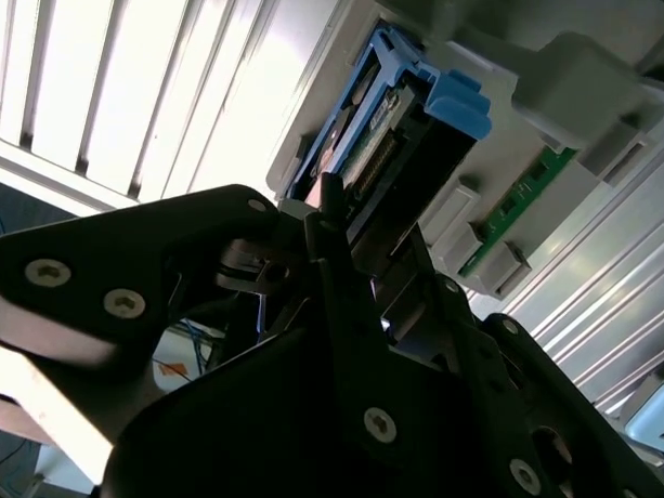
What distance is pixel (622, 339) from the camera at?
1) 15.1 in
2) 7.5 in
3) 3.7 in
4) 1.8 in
1
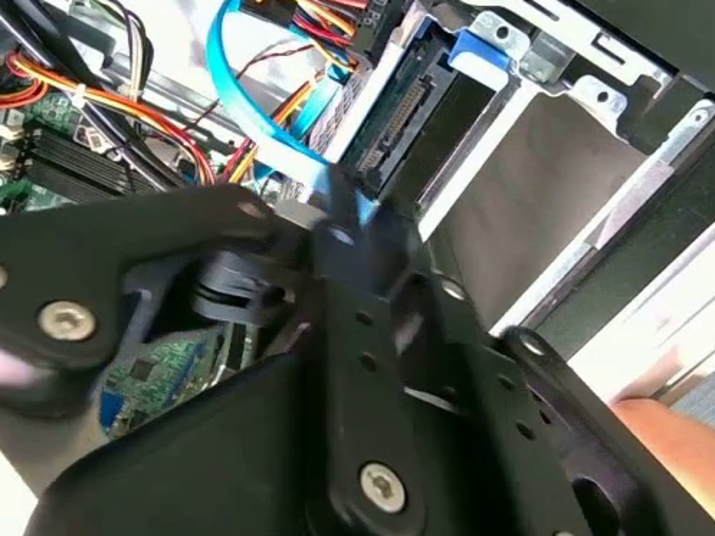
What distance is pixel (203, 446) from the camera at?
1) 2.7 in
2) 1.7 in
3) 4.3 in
1
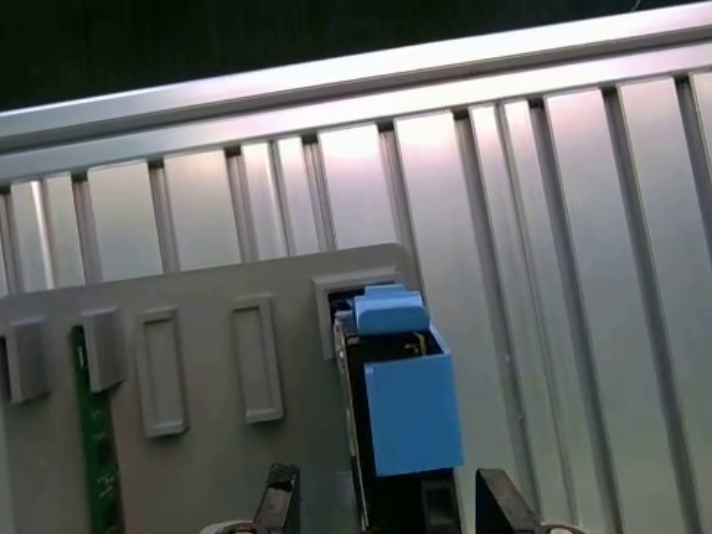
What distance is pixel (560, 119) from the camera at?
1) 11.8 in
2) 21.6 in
1
